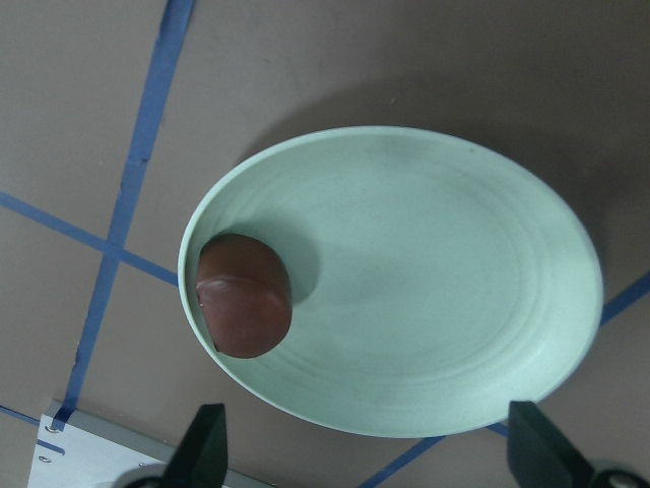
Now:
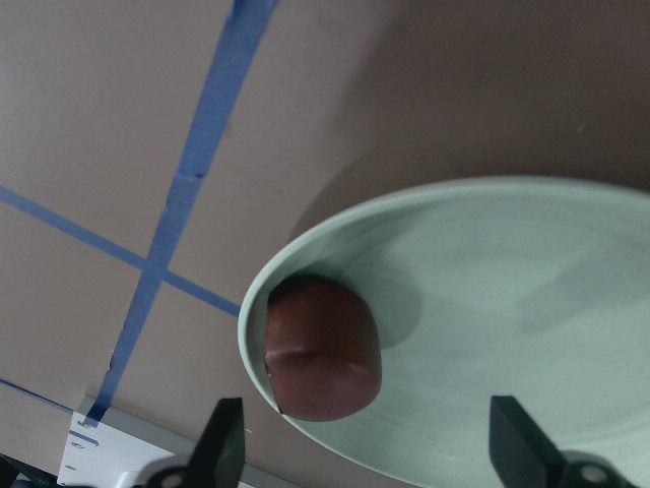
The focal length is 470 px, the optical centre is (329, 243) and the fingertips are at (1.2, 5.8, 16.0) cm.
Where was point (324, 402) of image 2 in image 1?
[248, 333]
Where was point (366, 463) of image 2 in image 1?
[299, 413]
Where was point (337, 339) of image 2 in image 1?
[253, 271]
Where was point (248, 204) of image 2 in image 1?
[183, 181]
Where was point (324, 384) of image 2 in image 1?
[246, 314]
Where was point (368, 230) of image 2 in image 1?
[268, 189]
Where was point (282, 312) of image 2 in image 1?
[210, 257]
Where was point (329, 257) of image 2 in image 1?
[245, 217]
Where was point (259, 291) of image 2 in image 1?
[190, 239]
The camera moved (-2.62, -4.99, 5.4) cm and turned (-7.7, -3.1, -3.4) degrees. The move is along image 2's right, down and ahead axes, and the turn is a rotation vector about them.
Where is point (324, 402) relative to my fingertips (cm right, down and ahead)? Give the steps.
In image 1: (248, 333)
Lens distortion: small
With the camera's turn undone = (248, 333) rotated by (7.7, 3.1, 3.4) degrees = (272, 264)
Shift in y = 264 - 402 = -138 px
Pixels from centre = 264 - 243 = 21 px
Depth = (focal length * move down - pixels from centre * move ahead) / shift = (470 * (-4.99) - 21 * 5.4) / (-138) = (-2345.3 - 113.4) / (-138) = -2458.7 / (-138) = 17.8 cm
Right of the camera = (x - centre x) * depth / focal length = (324 - 329) * 17.8 / 470 = -0.2 cm
Down from the camera = (y - centre y) * depth / focal length = (402 - 243) * 17.8 / 470 = 6.0 cm
From the fingertips = (right, down, depth) - fingertips = (-0.2, 6.0, 17.8) - (1.2, 5.8, 16.0) = (-1.4, 0.2, 1.8) cm
If I closed now, would that point be between the fingertips? no
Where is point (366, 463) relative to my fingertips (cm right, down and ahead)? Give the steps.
In image 1: (299, 413)
Lens distortion: small
With the camera's turn undone = (299, 413) rotated by (7.7, 3.1, 3.4) degrees = (317, 343)
Shift in y = 343 - 463 = -120 px
Pixels from centre = 343 - 243 = 100 px
Depth = (focal length * move down - pixels from centre * move ahead) / shift = (470 * (-4.99) - 100 * 5.4) / (-120) = (-2345.3 - 540) / (-120) = -2885.3 / (-120) = 24.0 cm
Right of the camera = (x - centre x) * depth / focal length = (366 - 329) * 24.0 / 470 = 1.9 cm
Down from the camera = (y - centre y) * depth / focal length = (463 - 243) * 24.0 / 470 = 11.2 cm
From the fingertips = (right, down, depth) - fingertips = (1.9, 11.2, 24.0) - (1.2, 5.8, 16.0) = (0.7, 5.4, 8.0) cm
If I closed now, would that point be between the fingertips? no
